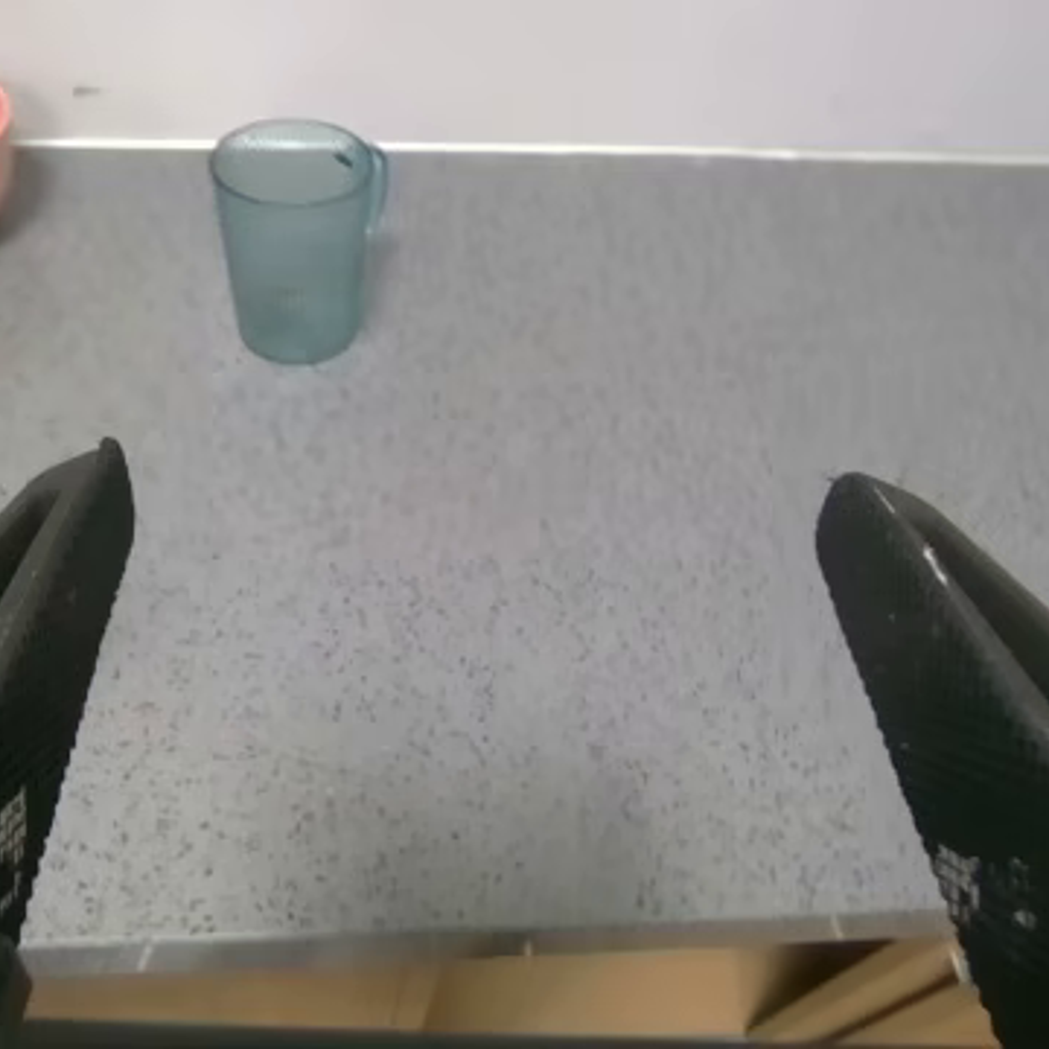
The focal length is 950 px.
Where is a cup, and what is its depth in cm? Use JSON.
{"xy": [298, 176], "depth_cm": 52.2}
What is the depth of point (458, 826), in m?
0.379
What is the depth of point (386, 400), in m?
0.531
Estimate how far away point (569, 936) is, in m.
0.356
